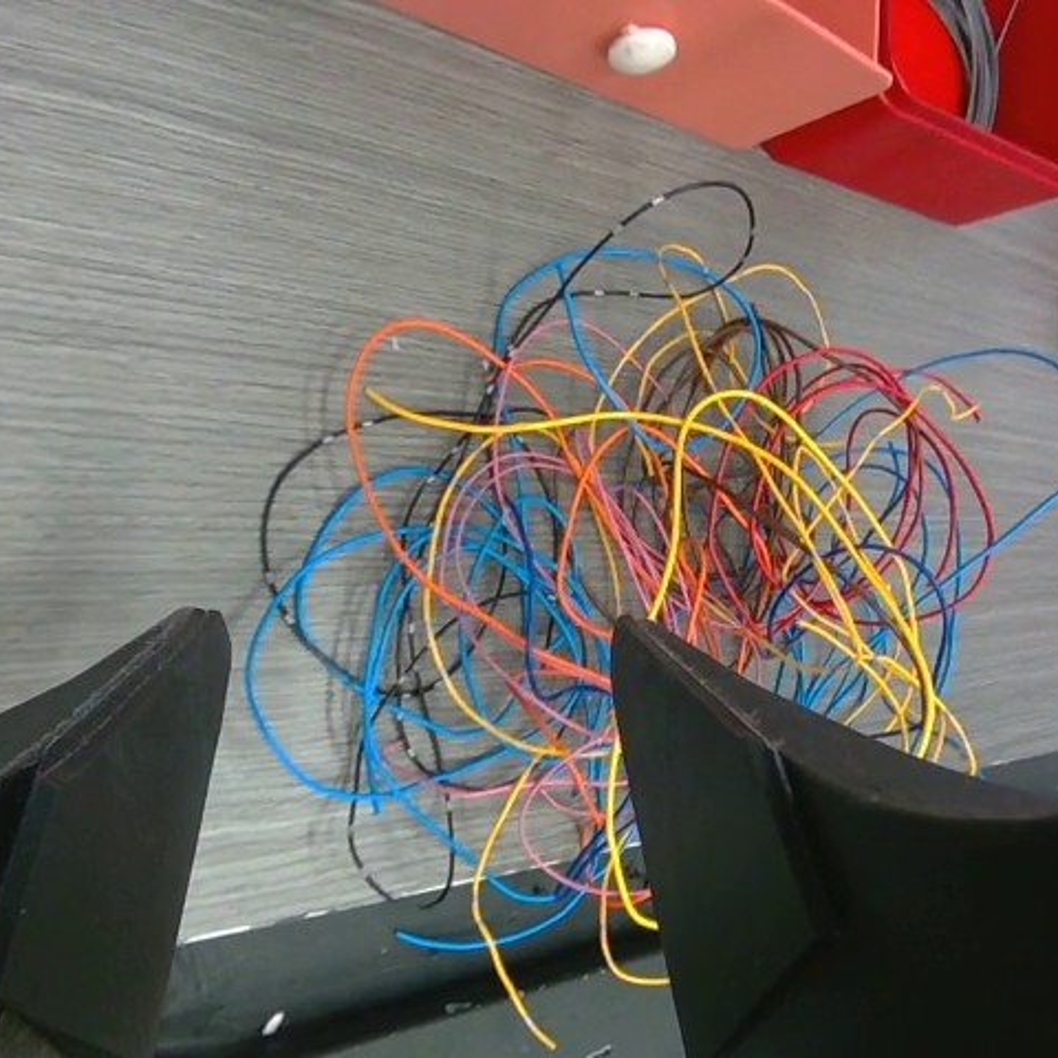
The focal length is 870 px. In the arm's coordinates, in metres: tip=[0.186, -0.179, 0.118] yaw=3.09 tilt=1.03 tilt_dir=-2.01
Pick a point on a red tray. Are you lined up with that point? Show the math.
Red tray: pixel (902, 144)
Spot straight below the gripper: (213, 612)
Gap right in the picture ≈ 0.268 m
Gap up in the picture ≈ 0.186 m
Picture right, in the arm's axes = (cos(yaw), sin(yaw)) = (cos(3.09), sin(3.09)) = (-0.999, 0.052)
Picture up, in the arm's axes = (-sin(yaw), cos(yaw)) = (-0.052, -0.999)
Move = gap right * picture right + gap up * picture up = 0.268 * (-0.999, 0.052) + 0.186 * (-0.052, -0.999) = (-0.277, -0.172) m
Goal = tip + move = (0.186, -0.179) + (-0.277, -0.172) = (-0.091, -0.351) m
Distance to move = sqrt((-0.277)^2 + (-0.172)^2) = 0.326 m
Lined up (within 0.02 m)? 0.326 >= 0.02, so no
